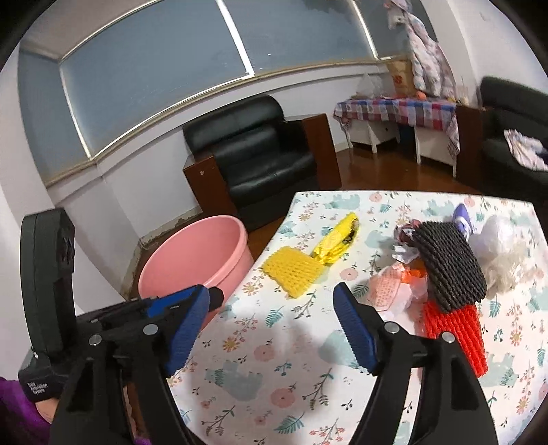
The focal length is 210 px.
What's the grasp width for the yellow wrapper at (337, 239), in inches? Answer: ~1.4 in
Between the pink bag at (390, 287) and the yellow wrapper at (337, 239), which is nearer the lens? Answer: the pink bag
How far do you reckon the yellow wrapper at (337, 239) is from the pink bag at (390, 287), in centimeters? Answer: ~12.1 cm
